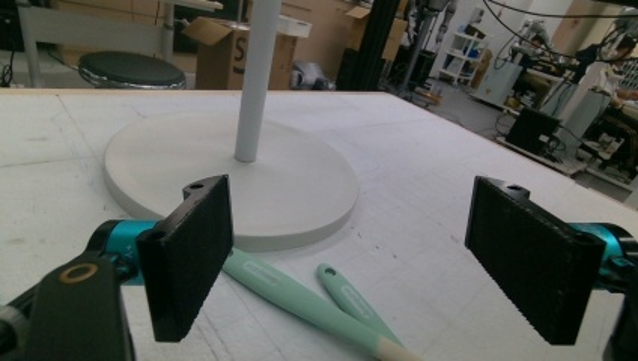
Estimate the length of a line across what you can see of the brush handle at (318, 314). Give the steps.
True size ≈ 1.3 cm
Edge pixels: (313, 324), (327, 302)
Apparent size = √((327 - 313)² + (324 - 302)²) = 26 px
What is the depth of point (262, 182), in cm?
26.3
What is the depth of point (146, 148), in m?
0.264
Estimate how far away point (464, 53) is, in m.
4.206
